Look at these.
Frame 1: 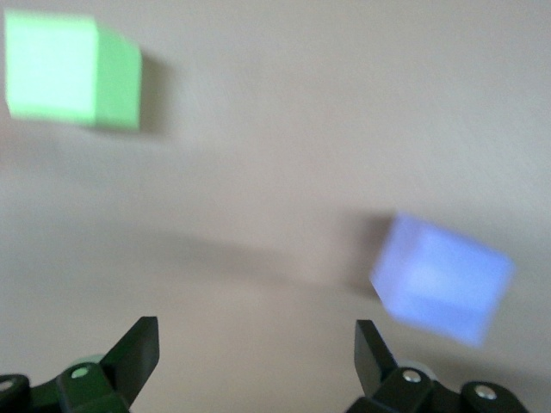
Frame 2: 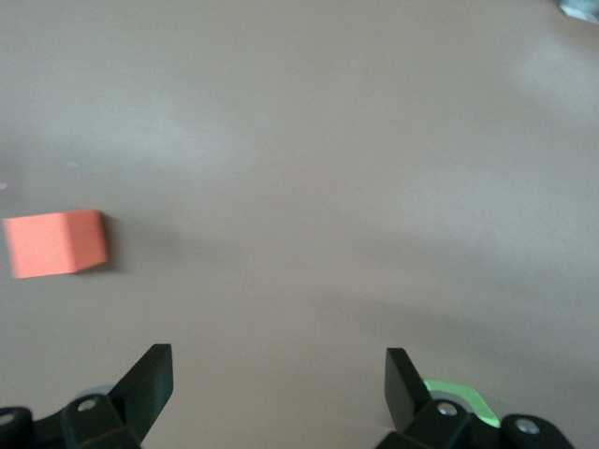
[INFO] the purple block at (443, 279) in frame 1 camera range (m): 0.209
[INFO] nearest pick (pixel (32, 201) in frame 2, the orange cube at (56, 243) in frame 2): orange cube at (56, 243) in frame 2
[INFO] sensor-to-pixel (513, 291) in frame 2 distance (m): 0.416
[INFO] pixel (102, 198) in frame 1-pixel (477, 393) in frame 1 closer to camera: pixel (477, 393) in frame 1
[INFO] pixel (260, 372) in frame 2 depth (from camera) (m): 0.432
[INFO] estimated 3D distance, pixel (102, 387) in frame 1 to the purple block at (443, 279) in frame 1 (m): 0.192
